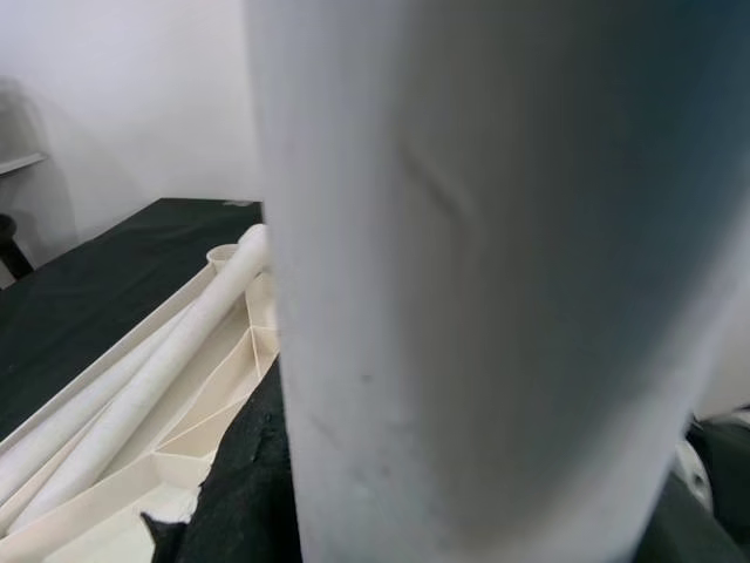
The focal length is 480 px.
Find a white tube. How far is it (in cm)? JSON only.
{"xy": [136, 399], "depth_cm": 36.2}
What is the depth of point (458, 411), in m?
0.056
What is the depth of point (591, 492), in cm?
6.1
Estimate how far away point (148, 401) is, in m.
0.363
